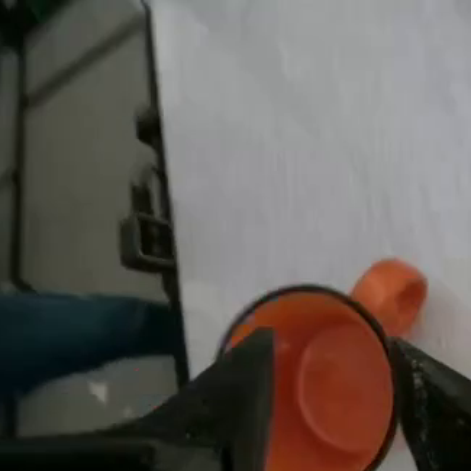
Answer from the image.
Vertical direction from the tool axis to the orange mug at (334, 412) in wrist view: down
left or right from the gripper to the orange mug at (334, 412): right
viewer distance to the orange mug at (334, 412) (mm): 319
